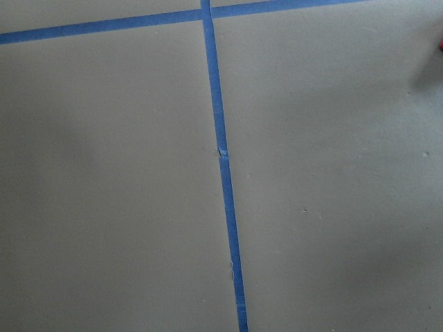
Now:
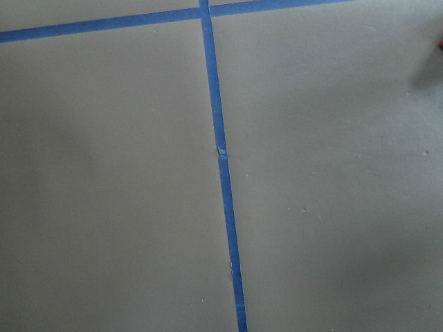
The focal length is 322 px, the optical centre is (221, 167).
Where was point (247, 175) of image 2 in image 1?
[248, 175]
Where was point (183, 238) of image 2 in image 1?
[184, 239]
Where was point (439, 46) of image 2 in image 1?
[439, 48]
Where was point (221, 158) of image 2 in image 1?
[223, 159]
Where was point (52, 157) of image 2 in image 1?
[55, 157]
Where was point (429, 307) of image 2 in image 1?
[429, 308]
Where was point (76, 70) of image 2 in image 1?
[78, 71]
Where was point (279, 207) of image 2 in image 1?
[280, 207]
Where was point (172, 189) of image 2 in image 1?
[173, 190]
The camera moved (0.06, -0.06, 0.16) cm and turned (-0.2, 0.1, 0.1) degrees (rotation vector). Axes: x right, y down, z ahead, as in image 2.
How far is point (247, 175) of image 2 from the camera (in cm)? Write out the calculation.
Match in image 1: (248, 175)
Lens distortion: small
Without the rotation = (248, 175) rotated by (0.2, -0.1, -0.1) degrees = (247, 174)
Parallax in y = 174 - 175 = -1 px, too small to triangulate
Estimated depth ≈ 32.6 cm
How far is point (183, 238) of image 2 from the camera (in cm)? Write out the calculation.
Match in image 1: (184, 239)
Lens distortion: small
Without the rotation = (184, 239) rotated by (0.2, -0.1, -0.1) degrees = (184, 238)
Parallax in x = 184 - 183 = 1 px, too small to triangulate
Estimated depth ≈ 33.3 cm
